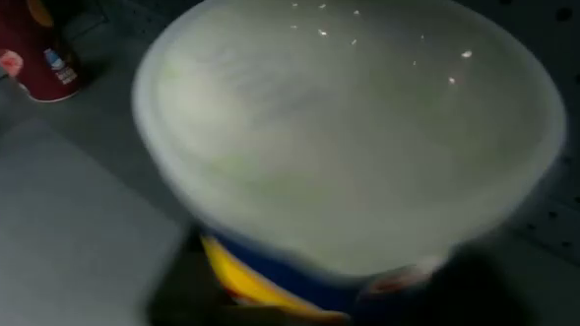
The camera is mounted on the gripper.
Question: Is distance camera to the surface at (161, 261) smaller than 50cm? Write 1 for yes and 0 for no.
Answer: 1

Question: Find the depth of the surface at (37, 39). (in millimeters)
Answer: around 301mm

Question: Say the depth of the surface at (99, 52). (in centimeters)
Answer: around 39.8cm

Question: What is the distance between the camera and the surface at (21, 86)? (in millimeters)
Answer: around 334mm

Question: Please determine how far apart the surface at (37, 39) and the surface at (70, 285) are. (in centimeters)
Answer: around 22.4cm

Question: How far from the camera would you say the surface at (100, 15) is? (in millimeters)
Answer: around 427mm

